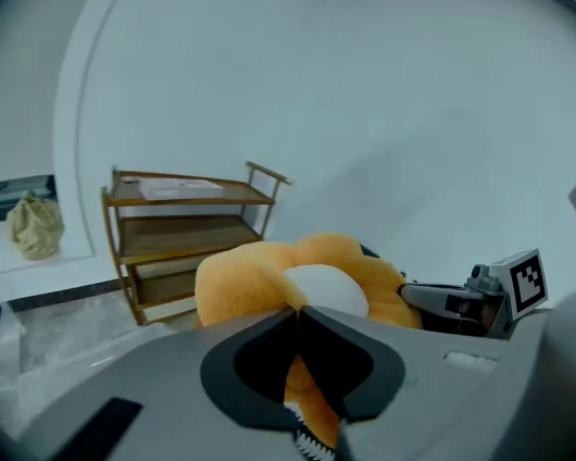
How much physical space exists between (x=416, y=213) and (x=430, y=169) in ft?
0.649

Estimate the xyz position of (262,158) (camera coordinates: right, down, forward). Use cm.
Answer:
(-16.4, -45.2, 96.8)

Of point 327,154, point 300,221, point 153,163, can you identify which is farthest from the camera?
point 300,221

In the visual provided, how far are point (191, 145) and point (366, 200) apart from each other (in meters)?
0.865

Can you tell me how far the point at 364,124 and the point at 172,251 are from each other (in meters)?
1.019

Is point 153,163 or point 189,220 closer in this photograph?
point 153,163

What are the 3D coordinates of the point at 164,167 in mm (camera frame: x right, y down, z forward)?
(-572, -280, 632)

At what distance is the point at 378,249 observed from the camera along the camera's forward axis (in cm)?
68.8

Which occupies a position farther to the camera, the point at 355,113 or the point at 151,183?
the point at 355,113

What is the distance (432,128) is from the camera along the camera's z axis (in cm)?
46.5

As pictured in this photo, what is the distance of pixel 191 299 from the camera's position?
75.3cm

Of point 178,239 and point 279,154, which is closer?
point 178,239

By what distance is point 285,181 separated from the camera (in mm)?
756

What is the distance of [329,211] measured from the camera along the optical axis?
2.704 ft

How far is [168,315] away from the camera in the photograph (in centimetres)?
69.1

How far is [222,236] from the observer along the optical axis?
824 mm

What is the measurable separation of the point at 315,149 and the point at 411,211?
57.6 centimetres

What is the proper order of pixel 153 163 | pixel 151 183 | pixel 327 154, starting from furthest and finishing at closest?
pixel 327 154 > pixel 153 163 > pixel 151 183

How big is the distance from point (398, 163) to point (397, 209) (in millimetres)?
201

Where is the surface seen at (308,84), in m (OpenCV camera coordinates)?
(0.110, -0.886, 0.779)

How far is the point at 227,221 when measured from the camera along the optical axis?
0.976 meters

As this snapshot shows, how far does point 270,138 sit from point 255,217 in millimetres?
514

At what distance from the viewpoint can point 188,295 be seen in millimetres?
746
